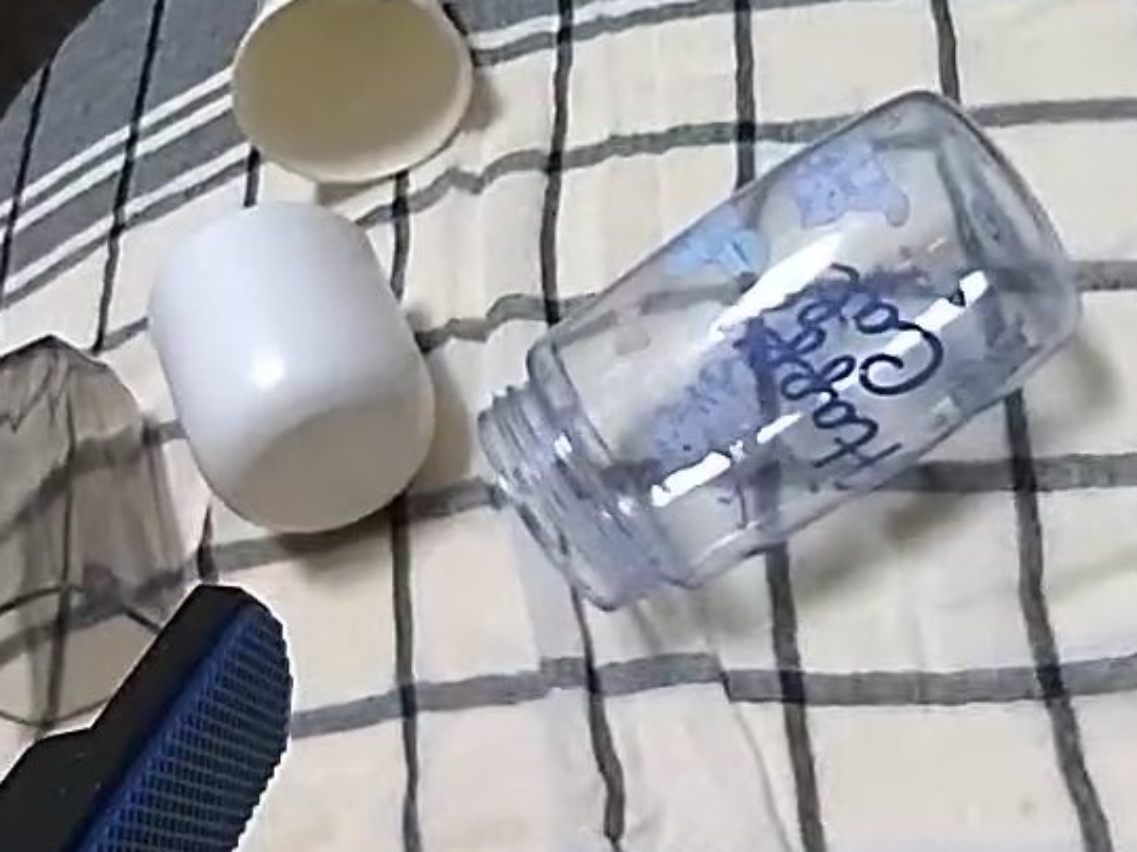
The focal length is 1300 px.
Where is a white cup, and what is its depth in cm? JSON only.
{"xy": [302, 393], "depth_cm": 29.0}
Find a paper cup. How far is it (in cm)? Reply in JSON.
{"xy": [349, 87], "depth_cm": 38.1}
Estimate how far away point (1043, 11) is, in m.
0.36
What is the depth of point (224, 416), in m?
0.29
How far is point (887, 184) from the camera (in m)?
0.26
